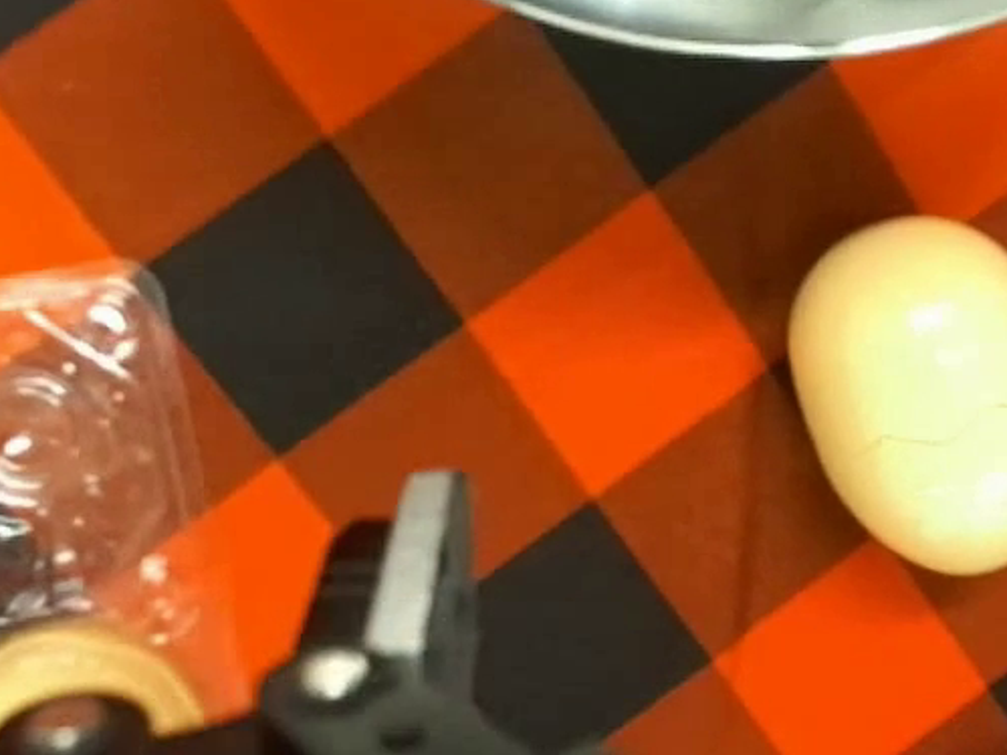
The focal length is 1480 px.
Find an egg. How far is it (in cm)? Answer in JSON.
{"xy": [933, 396], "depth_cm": 23.6}
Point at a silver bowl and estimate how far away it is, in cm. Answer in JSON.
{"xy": [713, 19], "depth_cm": 18.9}
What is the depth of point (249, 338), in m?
0.26
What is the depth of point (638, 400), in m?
0.27
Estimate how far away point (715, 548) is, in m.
0.28
